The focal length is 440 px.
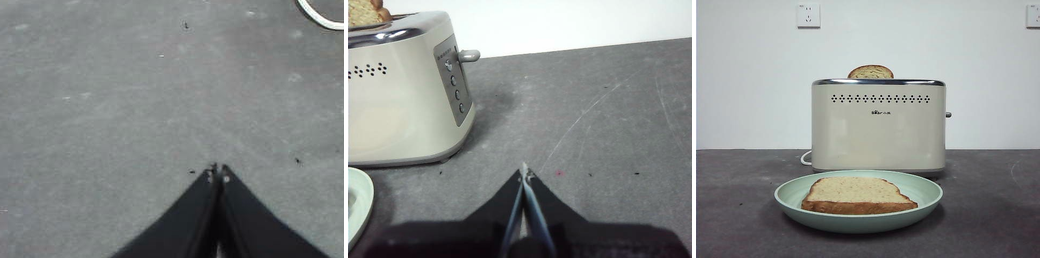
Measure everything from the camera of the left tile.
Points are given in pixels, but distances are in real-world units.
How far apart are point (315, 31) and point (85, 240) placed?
12.21 inches

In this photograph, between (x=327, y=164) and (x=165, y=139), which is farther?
(x=165, y=139)

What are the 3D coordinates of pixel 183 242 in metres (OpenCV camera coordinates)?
(0.002, 0.022, 0.088)

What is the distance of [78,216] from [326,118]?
192 mm

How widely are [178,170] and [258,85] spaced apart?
0.12 meters

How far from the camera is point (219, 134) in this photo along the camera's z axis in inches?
13.41

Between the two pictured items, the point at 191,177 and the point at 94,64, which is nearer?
the point at 191,177

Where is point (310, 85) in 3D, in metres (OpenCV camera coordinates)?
(0.119, -0.037, 0.370)

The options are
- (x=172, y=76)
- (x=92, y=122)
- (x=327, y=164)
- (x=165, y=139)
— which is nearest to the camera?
(x=327, y=164)

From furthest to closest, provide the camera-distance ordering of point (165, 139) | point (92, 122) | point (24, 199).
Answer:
point (92, 122) → point (165, 139) → point (24, 199)

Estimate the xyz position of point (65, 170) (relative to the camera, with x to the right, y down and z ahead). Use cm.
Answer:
(-7.7, 3.0, 34.1)

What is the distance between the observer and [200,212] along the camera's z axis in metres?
0.10

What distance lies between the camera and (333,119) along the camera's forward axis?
1.084 ft

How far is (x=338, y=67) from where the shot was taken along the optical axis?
385 millimetres

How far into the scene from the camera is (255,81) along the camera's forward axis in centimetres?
39.1

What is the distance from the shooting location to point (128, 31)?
0.52 metres

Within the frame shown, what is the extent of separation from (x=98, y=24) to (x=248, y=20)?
18.6cm

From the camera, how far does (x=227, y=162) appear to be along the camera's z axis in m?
0.31

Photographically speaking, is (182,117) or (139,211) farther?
(182,117)

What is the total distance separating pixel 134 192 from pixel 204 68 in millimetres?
162

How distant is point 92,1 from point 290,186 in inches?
17.48

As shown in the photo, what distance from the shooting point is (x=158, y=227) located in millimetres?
95

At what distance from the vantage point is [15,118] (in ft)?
1.35
